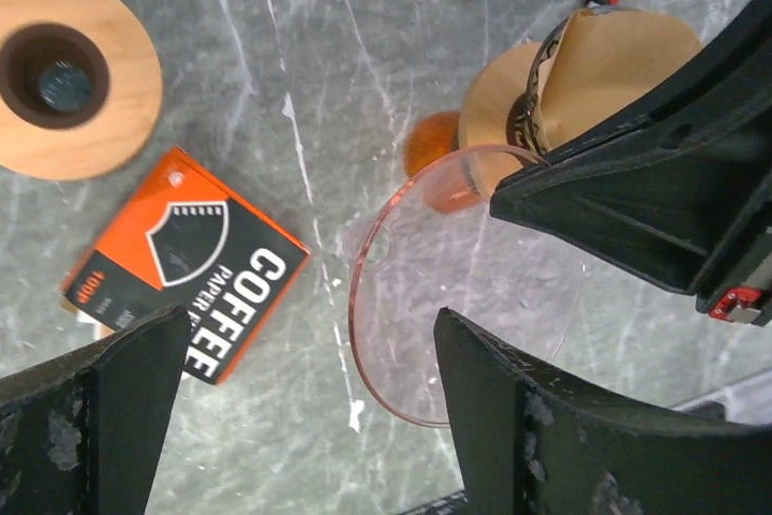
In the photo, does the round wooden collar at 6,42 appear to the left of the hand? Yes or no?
Yes
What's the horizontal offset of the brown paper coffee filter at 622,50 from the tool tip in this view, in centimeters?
Right: 16.8 centimeters
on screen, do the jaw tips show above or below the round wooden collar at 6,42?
Below
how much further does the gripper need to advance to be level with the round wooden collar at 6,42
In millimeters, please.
Roughly 179 millimeters
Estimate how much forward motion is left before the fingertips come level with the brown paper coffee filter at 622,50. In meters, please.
Roughly 0.173 meters
